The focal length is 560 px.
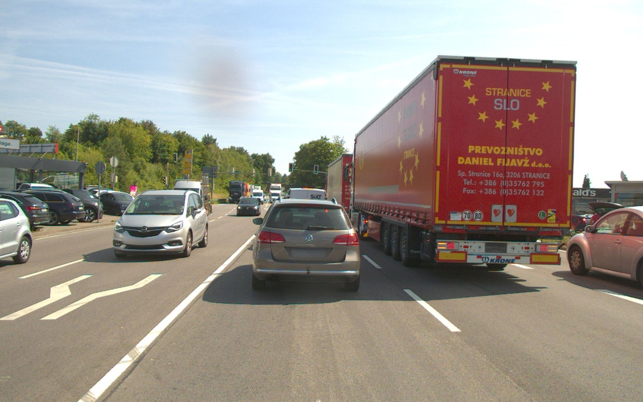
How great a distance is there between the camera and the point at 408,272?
462 inches

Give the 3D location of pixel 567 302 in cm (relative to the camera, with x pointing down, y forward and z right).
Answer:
(148, 856, 376)

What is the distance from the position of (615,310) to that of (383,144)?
9.14 meters

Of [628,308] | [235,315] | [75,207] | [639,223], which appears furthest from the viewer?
[75,207]

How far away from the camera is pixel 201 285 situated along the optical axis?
945 cm

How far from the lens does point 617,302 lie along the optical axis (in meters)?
8.90

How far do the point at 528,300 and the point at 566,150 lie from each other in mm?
3067

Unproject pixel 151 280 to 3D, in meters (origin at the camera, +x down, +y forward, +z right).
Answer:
(1.37, 10.11, -3.06)

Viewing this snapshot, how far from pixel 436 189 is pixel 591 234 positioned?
14.2ft

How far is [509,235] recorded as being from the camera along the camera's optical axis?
11660mm

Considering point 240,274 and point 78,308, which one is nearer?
point 78,308

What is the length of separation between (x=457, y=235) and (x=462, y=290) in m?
5.56

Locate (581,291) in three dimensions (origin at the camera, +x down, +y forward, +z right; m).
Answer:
(1.50, 9.76, 4.52)

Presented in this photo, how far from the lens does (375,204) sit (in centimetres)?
1777

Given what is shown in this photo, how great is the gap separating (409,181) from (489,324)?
232 inches

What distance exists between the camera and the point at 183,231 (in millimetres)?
14069

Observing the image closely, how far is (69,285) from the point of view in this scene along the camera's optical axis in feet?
31.6

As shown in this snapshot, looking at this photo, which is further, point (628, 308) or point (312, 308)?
point (628, 308)

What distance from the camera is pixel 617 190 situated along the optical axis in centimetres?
3725

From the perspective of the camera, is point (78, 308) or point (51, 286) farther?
point (51, 286)

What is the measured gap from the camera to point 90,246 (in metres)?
16.7

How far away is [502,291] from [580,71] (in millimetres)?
3985

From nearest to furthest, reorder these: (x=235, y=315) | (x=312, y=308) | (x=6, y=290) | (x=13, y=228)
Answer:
(x=235, y=315)
(x=312, y=308)
(x=6, y=290)
(x=13, y=228)
